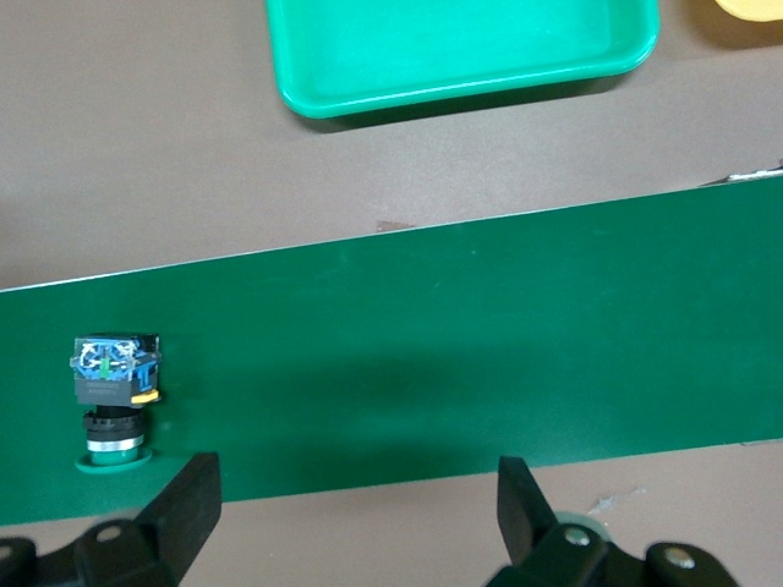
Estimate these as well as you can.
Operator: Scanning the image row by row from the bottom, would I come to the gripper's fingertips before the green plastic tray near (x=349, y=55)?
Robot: Yes.
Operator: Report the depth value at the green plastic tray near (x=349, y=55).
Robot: The depth is 33.8 cm.
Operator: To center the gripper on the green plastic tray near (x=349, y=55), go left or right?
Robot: Left!
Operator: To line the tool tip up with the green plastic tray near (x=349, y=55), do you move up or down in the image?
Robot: Up, in the image.
